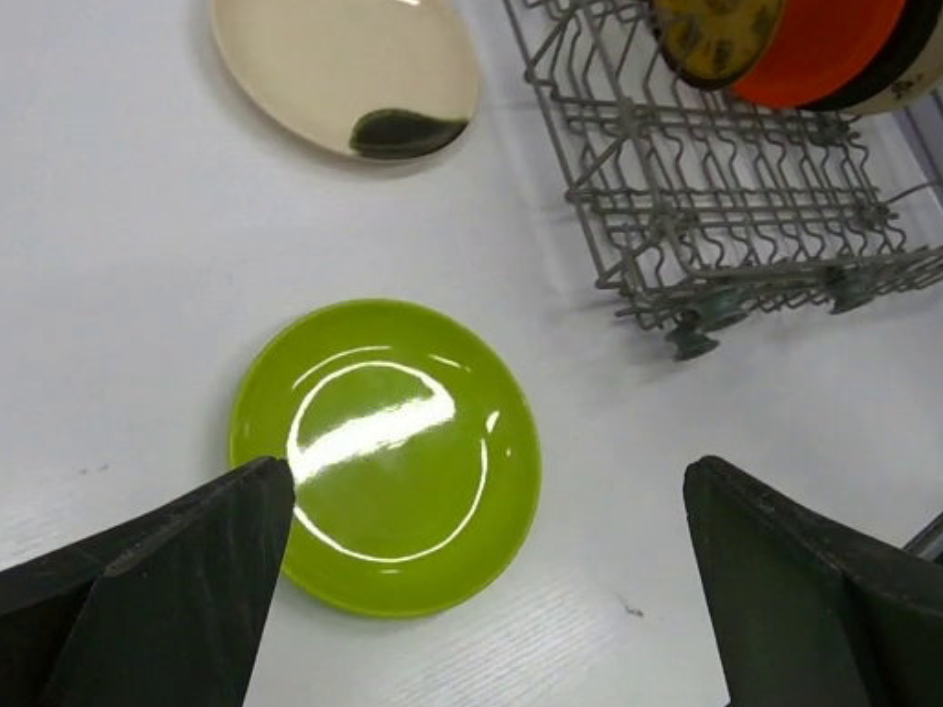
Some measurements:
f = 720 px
Input: With x increasing rightward, is the step dx from the image centre to the dish rack located at (x=724, y=209) positive?
(A) yes (B) no
Output: (A)
Input: Suppose a camera move to centre the dish rack located at (x=724, y=209) is too large. Which side of centre will the dish rack located at (x=724, y=209) end up on, left or right?
(A) left (B) right
Output: (A)
